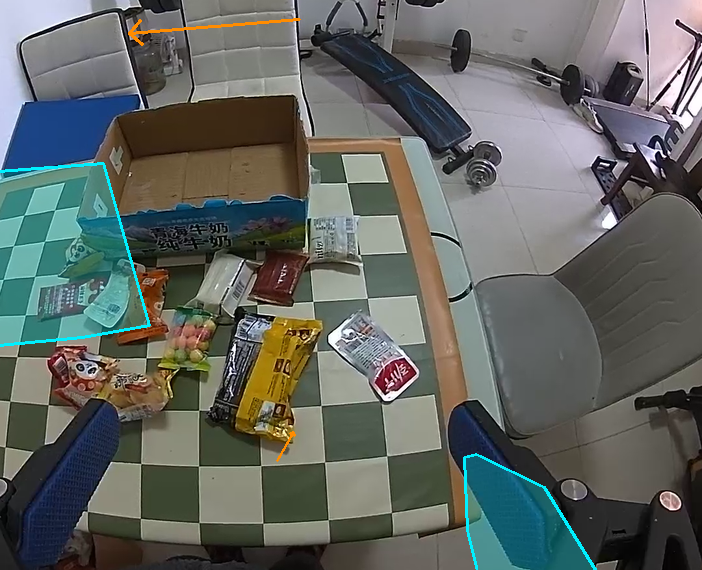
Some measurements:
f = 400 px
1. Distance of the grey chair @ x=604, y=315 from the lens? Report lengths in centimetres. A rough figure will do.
87 centimetres
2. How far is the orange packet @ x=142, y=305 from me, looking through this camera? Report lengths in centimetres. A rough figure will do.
48 centimetres
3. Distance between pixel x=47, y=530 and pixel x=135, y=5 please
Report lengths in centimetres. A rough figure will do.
247 centimetres
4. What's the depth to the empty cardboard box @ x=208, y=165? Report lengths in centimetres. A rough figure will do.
64 centimetres
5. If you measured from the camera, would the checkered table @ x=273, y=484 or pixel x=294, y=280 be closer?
the checkered table @ x=273, y=484
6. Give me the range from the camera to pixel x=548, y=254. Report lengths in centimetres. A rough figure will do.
155 centimetres
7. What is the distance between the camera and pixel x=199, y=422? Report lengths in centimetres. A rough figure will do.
45 centimetres
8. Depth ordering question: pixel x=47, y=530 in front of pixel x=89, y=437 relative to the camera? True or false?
true
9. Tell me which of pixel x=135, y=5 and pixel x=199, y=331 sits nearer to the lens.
pixel x=199, y=331
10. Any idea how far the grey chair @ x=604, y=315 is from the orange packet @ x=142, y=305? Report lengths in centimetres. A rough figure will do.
100 centimetres
